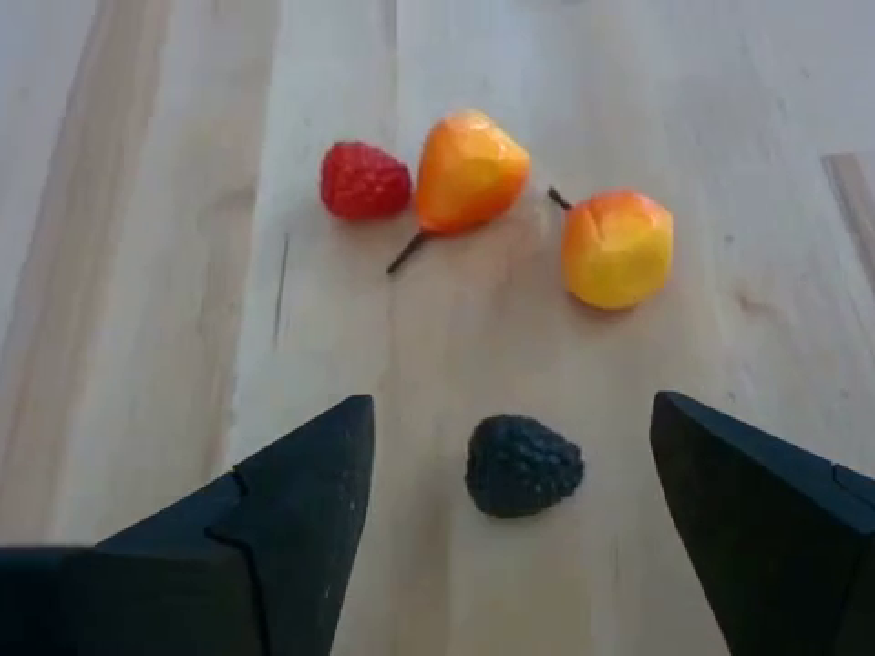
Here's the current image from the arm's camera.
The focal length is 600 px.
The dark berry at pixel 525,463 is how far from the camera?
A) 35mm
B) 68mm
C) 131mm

C

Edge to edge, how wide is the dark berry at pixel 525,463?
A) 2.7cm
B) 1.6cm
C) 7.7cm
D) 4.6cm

A

